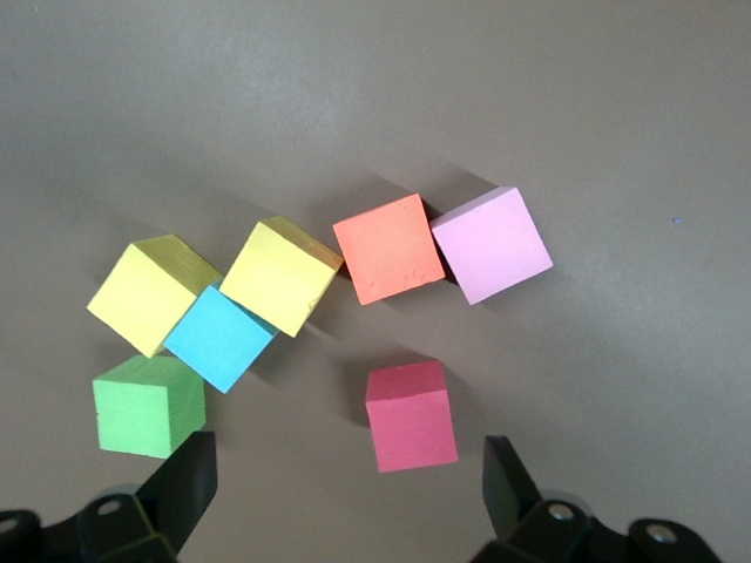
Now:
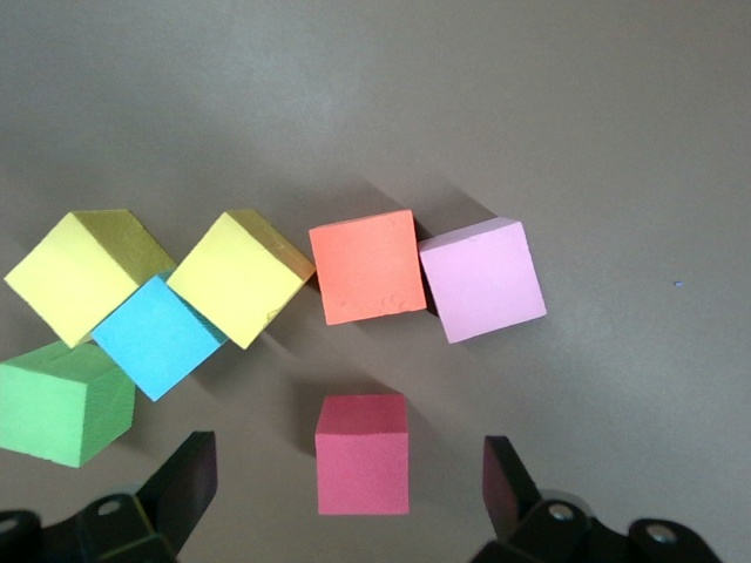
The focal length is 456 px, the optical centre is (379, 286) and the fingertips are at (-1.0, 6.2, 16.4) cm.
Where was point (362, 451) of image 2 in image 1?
[409, 411]
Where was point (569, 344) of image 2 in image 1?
[583, 291]
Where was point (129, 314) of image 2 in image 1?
[192, 322]
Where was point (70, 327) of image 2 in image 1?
[146, 341]
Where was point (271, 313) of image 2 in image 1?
[312, 303]
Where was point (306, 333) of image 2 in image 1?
[344, 316]
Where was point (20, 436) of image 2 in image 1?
[120, 438]
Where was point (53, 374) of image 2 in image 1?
[138, 383]
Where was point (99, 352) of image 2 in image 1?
[172, 358]
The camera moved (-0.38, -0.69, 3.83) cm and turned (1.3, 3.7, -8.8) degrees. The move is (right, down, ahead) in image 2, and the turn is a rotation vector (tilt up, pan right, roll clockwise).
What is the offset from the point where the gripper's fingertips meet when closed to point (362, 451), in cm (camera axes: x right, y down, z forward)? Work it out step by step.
In image 1: (409, 411)
Lens distortion: small
Corrected for the turn = (409, 411) rotated by (-1.3, -3.7, 8.8) degrees = (359, 423)
Shift in y = 423 - 451 = -28 px
Pixels from centre = 423 - 286 = 137 px
Depth = (focal length · move down - pixels from centre · move ahead) / shift = (456 · (-0.69) - 137 · 3.83) / (-28) = (-314.64 - 524.71) / (-28) = -839.35 / (-28) = 30.0 cm
Right of the camera = (x - centre x) · depth / focal length = (362 - 379) · 30.0 / 456 = -1.1 cm
Down from the camera = (y - centre y) · depth / focal length = (451 - 286) · 30.0 / 456 = 10.9 cm
From the fingertips = (right, down, depth) - fingertips = (-1.1, 10.9, 30.0) - (-1.0, 6.2, 16.4) = (-0.1, 4.7, 13.6) cm
Between the fingers? no
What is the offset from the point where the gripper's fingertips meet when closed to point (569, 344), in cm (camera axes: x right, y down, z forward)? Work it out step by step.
In image 1: (583, 291)
Lens distortion: small
Corrected for the turn = (583, 291) rotated by (-1.3, -3.7, 8.8) degrees = (545, 329)
Shift in x = 545 - 569 = -24 px
Pixels from centre = 545 - 379 = 166 px
Depth = (focal length · move right - pixels from centre · move ahead) / shift = (456 · (-0.38) - 166 · 3.83) / (-24) = (-173.28 - 635.78) / (-24) = -809.06 / (-24) = 33.7 cm
Right of the camera ≈ 14.2 cm
Down from the camera ≈ 4.3 cm
From the fingertips = (right, down, depth) - fingertips = (14.2, 4.3, 33.7) - (-1.0, 6.2, 16.4) = (15.2, -1.9, 17.3) cm
Between the fingers? no
